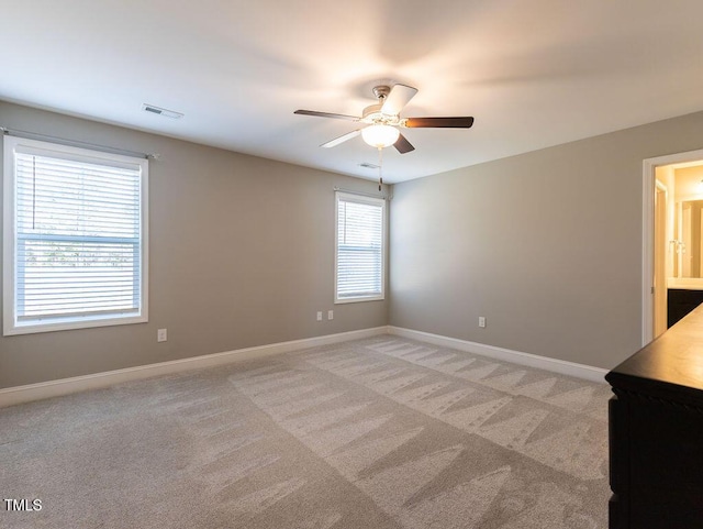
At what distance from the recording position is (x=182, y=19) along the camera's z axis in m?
1.88

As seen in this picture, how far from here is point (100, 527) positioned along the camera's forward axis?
158 centimetres

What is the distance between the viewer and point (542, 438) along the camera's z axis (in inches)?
92.7

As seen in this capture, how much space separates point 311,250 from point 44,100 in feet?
9.91

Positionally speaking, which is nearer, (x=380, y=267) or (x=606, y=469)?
(x=606, y=469)

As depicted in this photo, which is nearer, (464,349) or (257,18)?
(257,18)

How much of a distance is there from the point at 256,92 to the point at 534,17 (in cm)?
191

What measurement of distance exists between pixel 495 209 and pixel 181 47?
3696 millimetres

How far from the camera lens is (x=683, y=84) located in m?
2.46

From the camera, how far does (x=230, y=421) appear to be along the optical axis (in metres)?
2.59

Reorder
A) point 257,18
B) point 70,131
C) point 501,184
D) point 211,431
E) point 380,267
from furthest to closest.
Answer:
point 380,267 > point 501,184 > point 70,131 > point 211,431 > point 257,18

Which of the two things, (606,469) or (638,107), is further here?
(638,107)

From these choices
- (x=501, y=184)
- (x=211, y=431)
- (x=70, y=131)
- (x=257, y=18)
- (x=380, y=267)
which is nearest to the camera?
(x=257, y=18)

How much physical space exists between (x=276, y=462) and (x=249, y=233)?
9.13 feet

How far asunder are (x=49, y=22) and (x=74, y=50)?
0.26 meters

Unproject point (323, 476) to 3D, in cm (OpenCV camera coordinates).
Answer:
(-16, 121, 195)

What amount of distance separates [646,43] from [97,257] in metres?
4.53

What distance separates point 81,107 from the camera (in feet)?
9.76

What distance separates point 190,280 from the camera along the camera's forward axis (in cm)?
380

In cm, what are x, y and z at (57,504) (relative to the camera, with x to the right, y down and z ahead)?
(-148, 121, 172)

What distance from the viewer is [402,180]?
5.49 m

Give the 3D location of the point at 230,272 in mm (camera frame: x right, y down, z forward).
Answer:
(-1447, 92, 4078)

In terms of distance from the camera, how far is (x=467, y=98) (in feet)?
8.87
